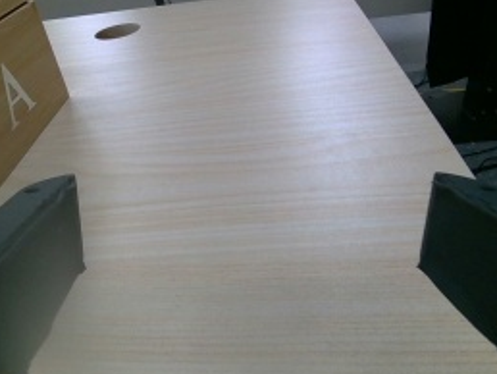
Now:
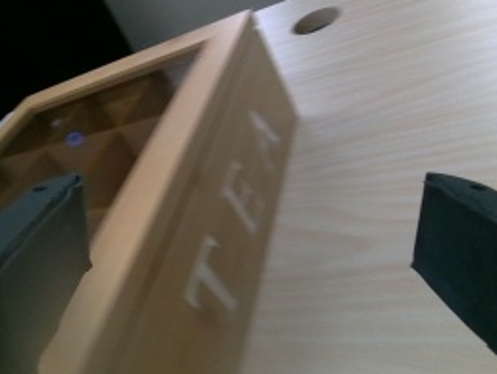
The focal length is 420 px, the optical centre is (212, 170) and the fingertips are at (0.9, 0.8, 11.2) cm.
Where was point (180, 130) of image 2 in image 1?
out of view
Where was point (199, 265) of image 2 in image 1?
out of view
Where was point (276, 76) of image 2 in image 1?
[49, 50]
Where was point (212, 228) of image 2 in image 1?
out of view
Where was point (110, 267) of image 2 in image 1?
out of view
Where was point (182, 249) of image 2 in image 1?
out of view
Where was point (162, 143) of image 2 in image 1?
out of view
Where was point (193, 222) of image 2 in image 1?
out of view
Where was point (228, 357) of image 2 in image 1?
out of view
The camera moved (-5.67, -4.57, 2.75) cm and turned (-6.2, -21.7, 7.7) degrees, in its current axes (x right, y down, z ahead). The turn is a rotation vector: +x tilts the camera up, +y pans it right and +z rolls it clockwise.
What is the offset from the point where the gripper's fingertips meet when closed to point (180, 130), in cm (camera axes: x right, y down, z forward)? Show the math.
Same point in image 1: out of view, so can't triangulate
Depth ≈ 18.9 cm
Right of the camera = (x - centre x) * depth / focal length = (180 - 212) * 18.9 / 420 = -1.4 cm
Down from the camera = (y - centre y) * depth / focal length = (130 - 170) * 18.9 / 420 = -1.8 cm
Offset = (right, down, depth) - fingertips = (-1.4, -1.8, 18.9) - (0.9, 0.8, 11.2) = (-2.3, -2.6, 7.7) cm
Would closing now pinch that exact spot? no
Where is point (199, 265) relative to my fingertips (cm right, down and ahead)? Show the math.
Same point in image 1: out of view, so can't triangulate
Depth ≈ 17.2 cm
Right of the camera = (x - centre x) * depth / focal length = (199 - 212) * 17.2 / 420 = -0.5 cm
Down from the camera = (y - centre y) * depth / focal length = (265 - 170) * 17.2 / 420 = 3.9 cm
Offset = (right, down, depth) - fingertips = (-0.5, 3.9, 17.2) - (0.9, 0.8, 11.2) = (-1.4, 3.1, 6.0) cm
Would closing now pinch that exact spot? no
